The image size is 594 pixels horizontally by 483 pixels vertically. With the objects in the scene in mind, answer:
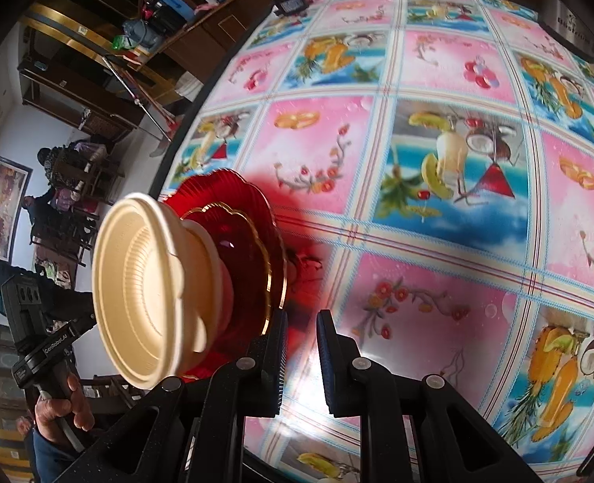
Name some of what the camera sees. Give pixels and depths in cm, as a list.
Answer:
- larger red plate [246,233]: 18.9 cm
- cream bowl [143,288]: 19.7 cm

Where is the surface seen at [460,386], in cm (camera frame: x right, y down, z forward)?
(11.2, 9.7, 11.5)

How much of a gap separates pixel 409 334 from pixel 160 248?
16.6cm

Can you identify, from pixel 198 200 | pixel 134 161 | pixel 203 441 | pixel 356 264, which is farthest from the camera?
pixel 134 161

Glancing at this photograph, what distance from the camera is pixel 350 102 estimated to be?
0.210 metres

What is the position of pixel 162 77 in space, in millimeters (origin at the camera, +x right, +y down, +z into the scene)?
(-1118, -1394, 1458)

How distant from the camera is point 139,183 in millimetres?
2035

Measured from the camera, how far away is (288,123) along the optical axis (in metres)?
0.239

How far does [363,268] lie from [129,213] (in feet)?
0.614

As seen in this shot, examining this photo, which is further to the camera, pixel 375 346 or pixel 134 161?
pixel 134 161

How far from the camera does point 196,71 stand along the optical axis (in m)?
1.269

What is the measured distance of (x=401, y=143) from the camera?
6.98 inches

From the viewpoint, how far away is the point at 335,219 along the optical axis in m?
0.189

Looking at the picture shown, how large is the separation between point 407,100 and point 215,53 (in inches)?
58.86

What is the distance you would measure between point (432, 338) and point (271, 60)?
0.402m

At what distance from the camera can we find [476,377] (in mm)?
112

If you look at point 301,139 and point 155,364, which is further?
point 301,139

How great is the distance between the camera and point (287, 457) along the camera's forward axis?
14.8 cm
